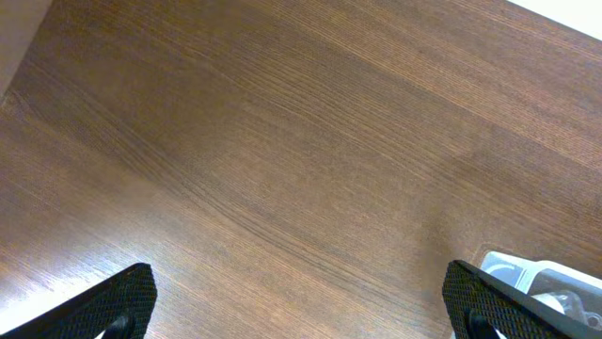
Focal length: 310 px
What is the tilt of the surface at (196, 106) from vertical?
90 degrees
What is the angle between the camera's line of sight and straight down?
6 degrees
